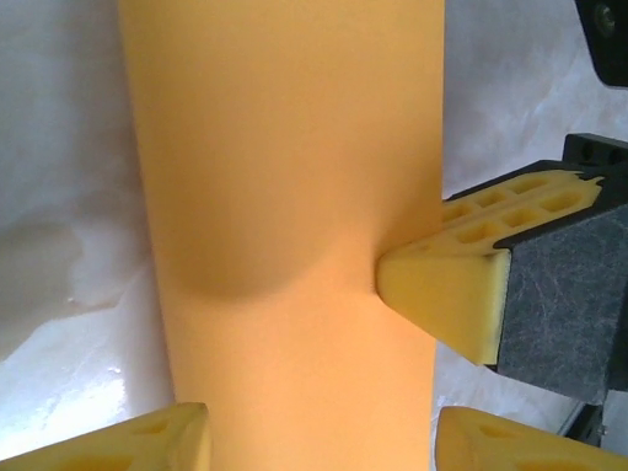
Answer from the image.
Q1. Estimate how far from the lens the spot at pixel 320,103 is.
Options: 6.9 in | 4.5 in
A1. 4.5 in

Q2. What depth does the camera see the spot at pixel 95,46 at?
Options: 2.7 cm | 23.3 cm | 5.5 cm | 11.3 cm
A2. 11.3 cm

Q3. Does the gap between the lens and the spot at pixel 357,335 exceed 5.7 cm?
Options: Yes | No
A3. Yes

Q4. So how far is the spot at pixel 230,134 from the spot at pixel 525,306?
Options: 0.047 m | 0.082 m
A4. 0.082 m

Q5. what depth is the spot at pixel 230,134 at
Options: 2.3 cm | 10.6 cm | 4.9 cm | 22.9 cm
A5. 10.6 cm

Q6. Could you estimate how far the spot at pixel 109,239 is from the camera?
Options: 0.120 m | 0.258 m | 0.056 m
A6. 0.120 m

